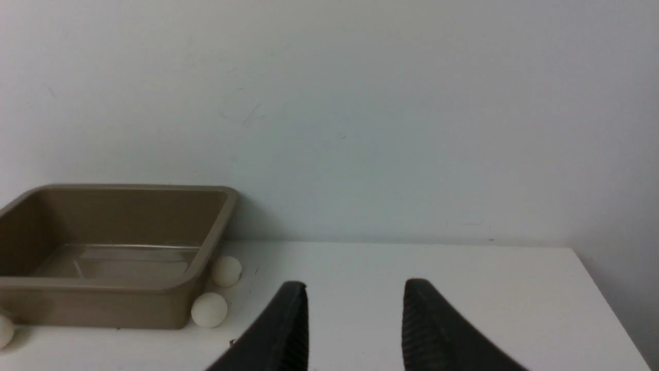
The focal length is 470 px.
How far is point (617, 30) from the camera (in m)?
0.547
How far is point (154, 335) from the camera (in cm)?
53.7
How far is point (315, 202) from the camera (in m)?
0.679
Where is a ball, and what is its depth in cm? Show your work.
Location: (209, 305)
Endpoints: (191, 310), (227, 310)
Apparent span = 227 − 191 = 36 px
True span ≈ 3.9 cm
Depth = focal length × true span ÷ apparent span = 470 × 3.9 ÷ 36 = 50.9 cm
